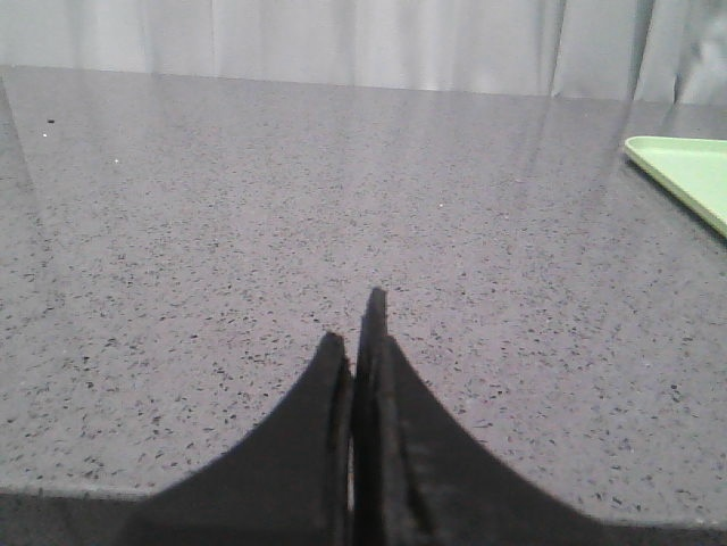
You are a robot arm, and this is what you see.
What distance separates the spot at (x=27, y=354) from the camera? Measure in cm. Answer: It's 22.9 centimeters away.
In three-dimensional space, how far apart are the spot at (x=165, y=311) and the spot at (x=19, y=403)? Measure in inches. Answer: Close to 2.8 inches.
